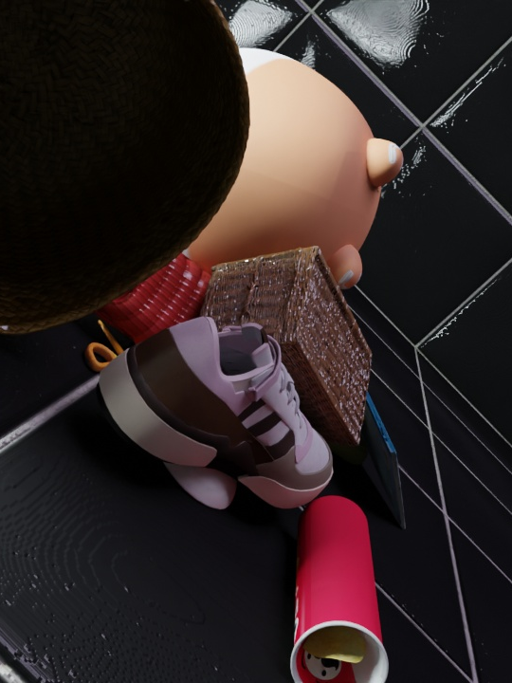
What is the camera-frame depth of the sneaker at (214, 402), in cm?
74.0
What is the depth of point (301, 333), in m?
0.803
